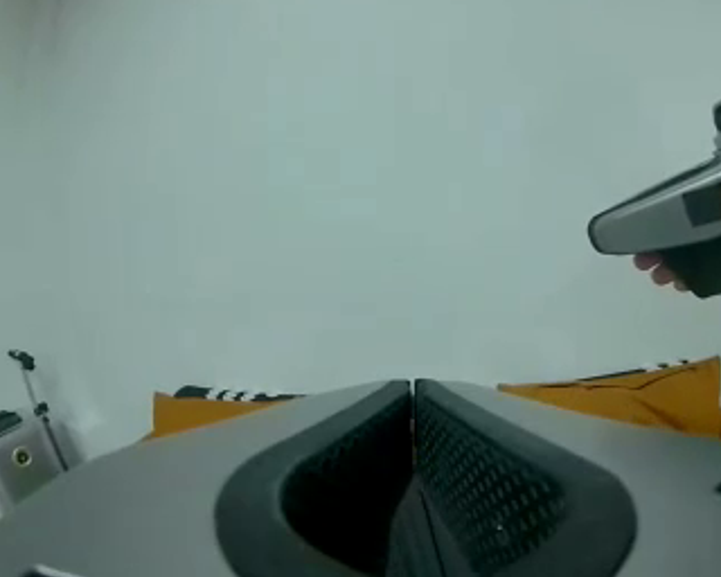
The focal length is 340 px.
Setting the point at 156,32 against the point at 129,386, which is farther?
the point at 129,386

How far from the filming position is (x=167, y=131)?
3.418 ft

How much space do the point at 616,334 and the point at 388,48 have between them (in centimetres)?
101.9

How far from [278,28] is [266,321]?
912 mm

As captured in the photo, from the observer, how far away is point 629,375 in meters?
0.760

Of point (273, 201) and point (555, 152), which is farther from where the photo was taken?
point (273, 201)

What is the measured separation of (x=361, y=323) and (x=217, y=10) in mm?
1155

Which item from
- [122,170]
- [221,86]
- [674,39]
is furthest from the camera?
[122,170]

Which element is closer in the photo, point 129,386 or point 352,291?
point 352,291

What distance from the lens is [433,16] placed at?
73.6cm

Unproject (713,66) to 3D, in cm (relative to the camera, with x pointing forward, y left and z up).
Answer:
(52.0, -99.8, 58.8)

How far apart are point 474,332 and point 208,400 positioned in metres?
0.819

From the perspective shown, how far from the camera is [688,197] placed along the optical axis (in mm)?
121

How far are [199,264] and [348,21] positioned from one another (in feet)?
2.919

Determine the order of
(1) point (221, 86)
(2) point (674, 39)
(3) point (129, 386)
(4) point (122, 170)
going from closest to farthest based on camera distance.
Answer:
1. (2) point (674, 39)
2. (1) point (221, 86)
3. (4) point (122, 170)
4. (3) point (129, 386)

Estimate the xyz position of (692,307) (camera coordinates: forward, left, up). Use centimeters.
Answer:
(69.4, -90.0, -10.2)

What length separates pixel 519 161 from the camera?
762 mm

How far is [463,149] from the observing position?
0.797 meters

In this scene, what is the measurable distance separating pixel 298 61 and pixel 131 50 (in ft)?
2.573

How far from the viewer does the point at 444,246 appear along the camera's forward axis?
0.863 metres

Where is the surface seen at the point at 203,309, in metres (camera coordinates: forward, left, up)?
(1.120, 0.515, -0.081)

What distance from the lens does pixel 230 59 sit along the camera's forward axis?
3.054ft

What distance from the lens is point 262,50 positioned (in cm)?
89.7
